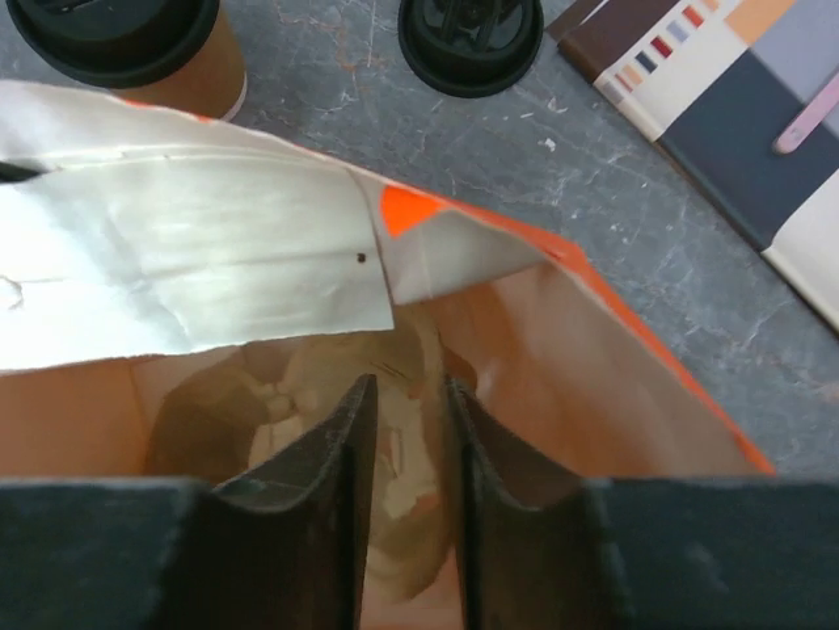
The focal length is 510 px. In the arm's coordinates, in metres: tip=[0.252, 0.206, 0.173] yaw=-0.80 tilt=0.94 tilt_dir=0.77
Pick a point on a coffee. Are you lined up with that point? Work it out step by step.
Coffee: pixel (138, 40)
Going straight down, the gripper lands at: (411, 371)
Error right in the image ≈ -0.116 m
Error up in the image ≈ 0.142 m
Image right, in the arm's axes = (cos(yaw), sin(yaw)) = (cos(-0.80), sin(-0.80)) = (0.697, -0.717)
Image up, in the arm's axes = (-sin(yaw), cos(yaw)) = (0.717, 0.697)
Move = error right × image right + error up × image up = -0.116 × (0.697, -0.717) + 0.142 × (0.717, 0.697) = (0.021, 0.182) m
Target = tip + move = (0.252, 0.206) + (0.021, 0.182) = (0.273, 0.388) m
Length of the move = √(0.021² + 0.182²) = 0.183 m
Lined up (within 0.02 m)? 0.183 ≥ 0.02, so no
